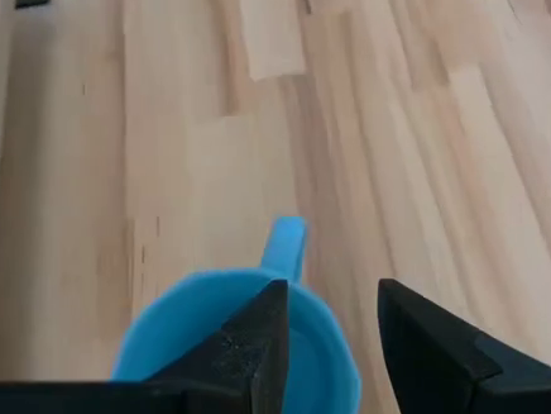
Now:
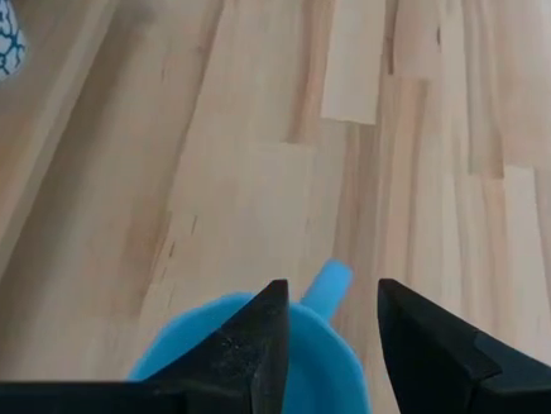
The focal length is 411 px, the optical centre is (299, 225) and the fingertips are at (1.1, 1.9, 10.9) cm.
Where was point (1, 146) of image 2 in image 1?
out of view
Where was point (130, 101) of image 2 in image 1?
[60, 126]
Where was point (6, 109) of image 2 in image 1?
out of view
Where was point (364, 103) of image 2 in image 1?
[290, 52]
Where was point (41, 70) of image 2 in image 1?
out of view
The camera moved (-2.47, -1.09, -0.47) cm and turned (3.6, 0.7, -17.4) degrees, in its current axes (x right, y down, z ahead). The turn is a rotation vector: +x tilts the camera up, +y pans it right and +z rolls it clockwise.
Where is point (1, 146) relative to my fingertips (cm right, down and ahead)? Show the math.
In image 1: out of view, so can't triangulate
Depth ≈ 23.3 cm
Right of the camera ≈ -17.1 cm
Down from the camera ≈ -4.6 cm
From the fingertips = (right, down, depth) - fingertips = (-17.1, -4.6, 23.3) - (1.1, 1.9, 10.9) = (-18.2, -6.5, 12.4) cm
Between the fingers? no
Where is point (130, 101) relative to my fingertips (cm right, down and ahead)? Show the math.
In image 1: (60, 126)
Lens distortion: small
With the camera's turn undone = (60, 126) rotated by (-3.6, -0.7, 17.4) degrees = (94, 86)
Disparity in x = 94 - 130 = -36 px
Pixels from centre = 94 - 299 = -205 px
Depth = (focal length * move right - pixels from centre * move ahead) / disparity = (411 * (-2.47) - (-205) * (-0.47)) / (-36) = (-1015.17 - 96.35) / (-36) = -1111.52 / (-36) = 30.9 cm
Right of the camera = (x - centre x) * depth / focal length = (130 - 299) * 30.9 / 411 = -12.7 cm
Down from the camera = (y - centre y) * depth / focal length = (101 - 225) * 30.9 / 411 = -9.3 cm
From the fingertips = (right, down, depth) - fingertips = (-12.7, -9.3, 30.9) - (1.1, 1.9, 10.9) = (-13.8, -11.2, 20.0) cm
Between the fingers? no
